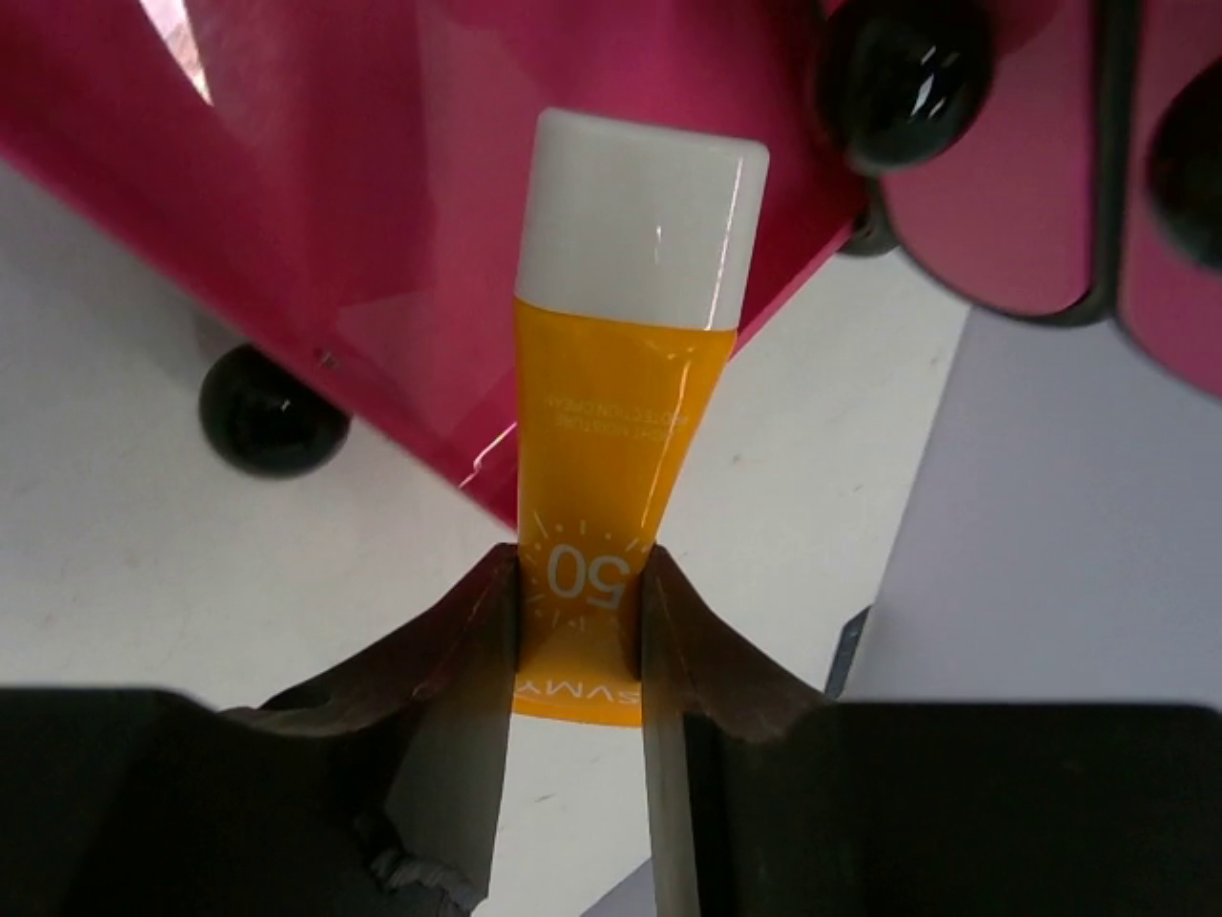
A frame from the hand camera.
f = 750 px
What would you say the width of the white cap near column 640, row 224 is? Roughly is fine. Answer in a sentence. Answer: I'd estimate 0.03 metres.
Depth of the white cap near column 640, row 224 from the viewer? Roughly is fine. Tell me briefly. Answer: About 0.11 metres from the camera.
